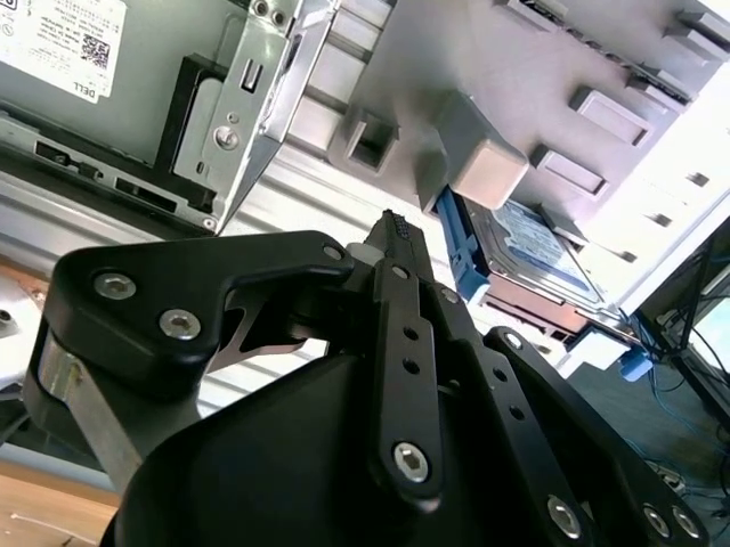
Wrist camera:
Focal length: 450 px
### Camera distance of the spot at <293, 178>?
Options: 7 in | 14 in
14 in

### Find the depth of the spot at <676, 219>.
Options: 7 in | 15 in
15 in

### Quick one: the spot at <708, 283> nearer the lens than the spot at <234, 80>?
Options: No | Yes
No

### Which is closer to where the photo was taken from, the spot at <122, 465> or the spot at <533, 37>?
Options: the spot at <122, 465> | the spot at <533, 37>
the spot at <122, 465>

